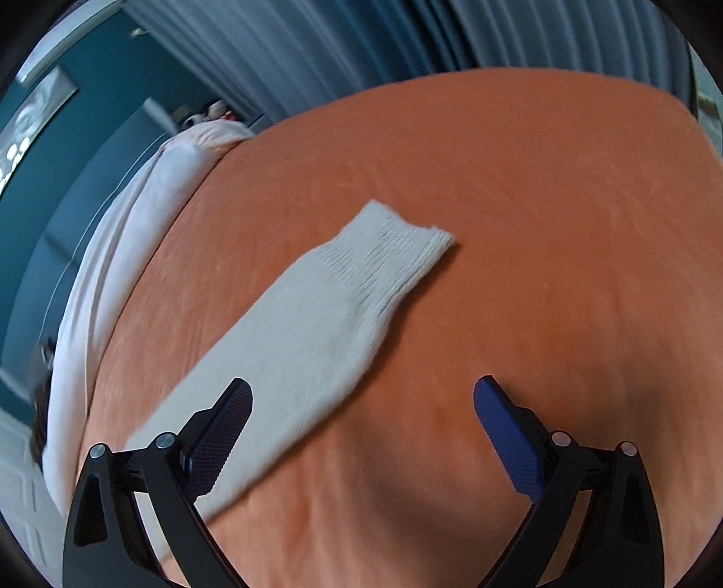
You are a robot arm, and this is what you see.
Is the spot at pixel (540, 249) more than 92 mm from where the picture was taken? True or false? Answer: True.
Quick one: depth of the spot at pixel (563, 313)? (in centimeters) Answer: Approx. 11.6 cm.
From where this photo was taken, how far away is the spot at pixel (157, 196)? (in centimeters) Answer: Approx. 70.9 cm.
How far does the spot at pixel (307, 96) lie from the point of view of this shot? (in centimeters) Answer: Approx. 105.0 cm.
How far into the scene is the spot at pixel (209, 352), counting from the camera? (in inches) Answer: Approx. 9.0 in.
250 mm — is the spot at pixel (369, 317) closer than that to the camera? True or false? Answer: True.
